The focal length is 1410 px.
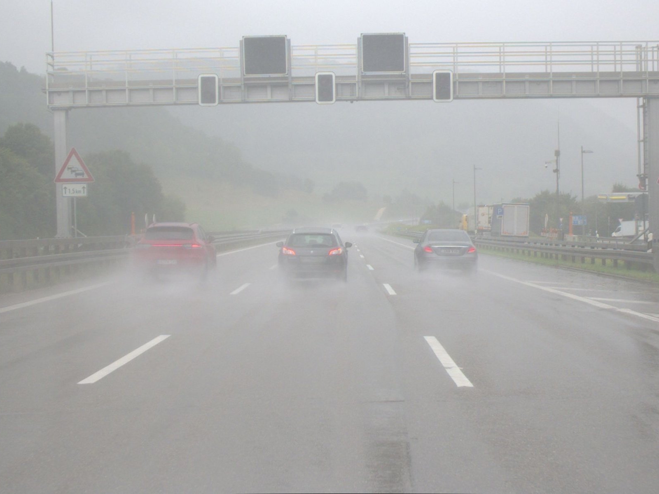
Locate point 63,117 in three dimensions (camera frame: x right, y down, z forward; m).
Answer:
(-7.69, -3.73, 40.92)

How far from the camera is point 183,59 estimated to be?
147 feet

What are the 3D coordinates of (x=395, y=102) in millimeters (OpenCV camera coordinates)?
(2095, -4562, 44760)

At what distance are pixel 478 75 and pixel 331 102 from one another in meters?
4.76

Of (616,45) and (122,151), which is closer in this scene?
(122,151)

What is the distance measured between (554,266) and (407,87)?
7594 mm

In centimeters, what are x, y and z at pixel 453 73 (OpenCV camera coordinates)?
(393, -546, 4462)

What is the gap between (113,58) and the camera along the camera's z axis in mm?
40921

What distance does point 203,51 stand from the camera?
44.7m

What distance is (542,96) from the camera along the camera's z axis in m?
44.9

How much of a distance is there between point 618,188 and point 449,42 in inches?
288

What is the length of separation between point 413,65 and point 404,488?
43.7ft

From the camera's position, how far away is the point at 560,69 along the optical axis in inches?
1799

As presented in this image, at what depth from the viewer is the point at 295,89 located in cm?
4479

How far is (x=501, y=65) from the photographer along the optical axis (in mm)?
44908

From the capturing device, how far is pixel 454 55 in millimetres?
44583

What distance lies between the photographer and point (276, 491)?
44.8m

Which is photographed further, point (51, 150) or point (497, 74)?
point (497, 74)

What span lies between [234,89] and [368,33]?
4589mm

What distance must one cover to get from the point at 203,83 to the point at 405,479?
46.2 ft

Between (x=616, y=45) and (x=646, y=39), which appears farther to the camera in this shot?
(x=616, y=45)
